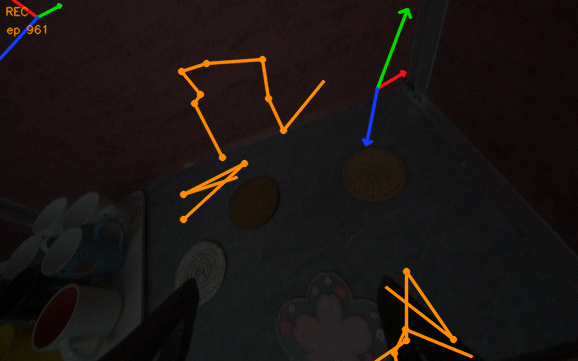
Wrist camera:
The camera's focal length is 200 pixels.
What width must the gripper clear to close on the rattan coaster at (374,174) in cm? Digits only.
10.8
